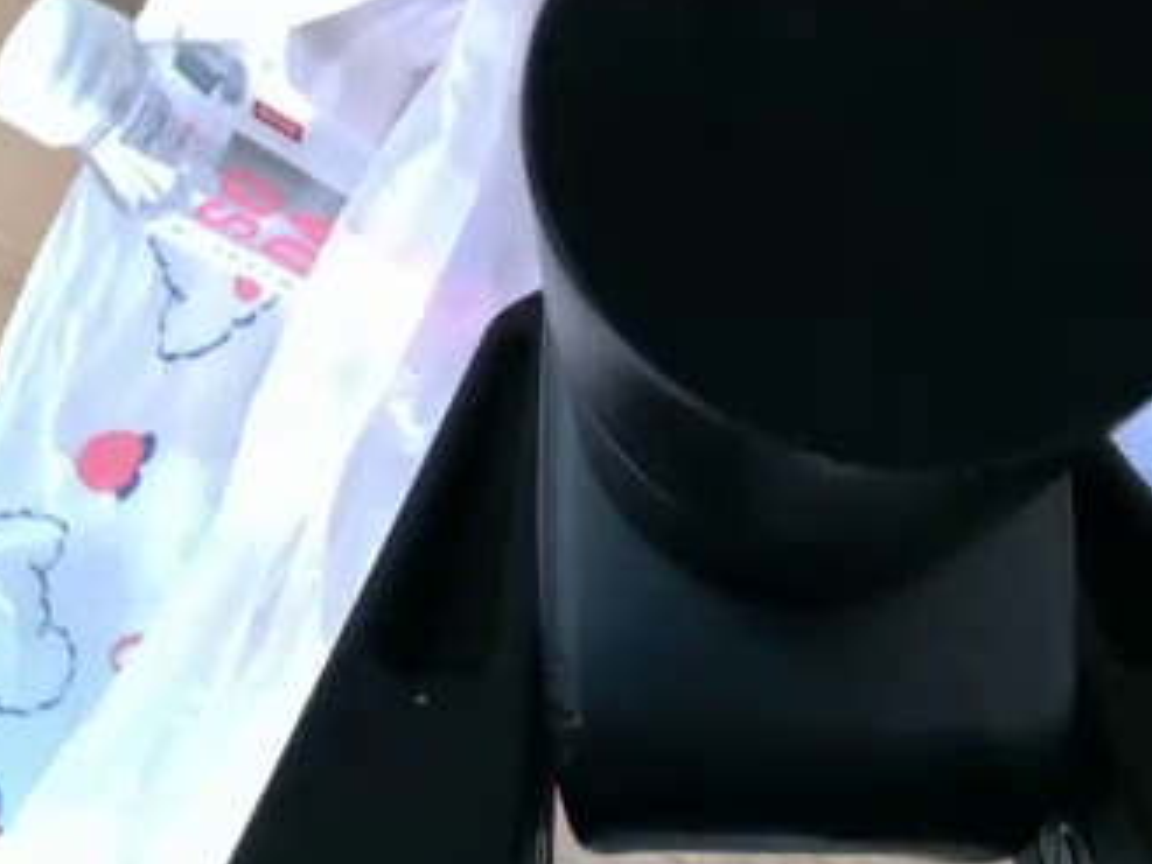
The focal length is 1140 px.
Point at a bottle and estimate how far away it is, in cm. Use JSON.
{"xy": [138, 103], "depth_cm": 29.8}
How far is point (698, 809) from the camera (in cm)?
7.9
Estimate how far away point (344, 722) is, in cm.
7.7
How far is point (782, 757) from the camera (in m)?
0.077
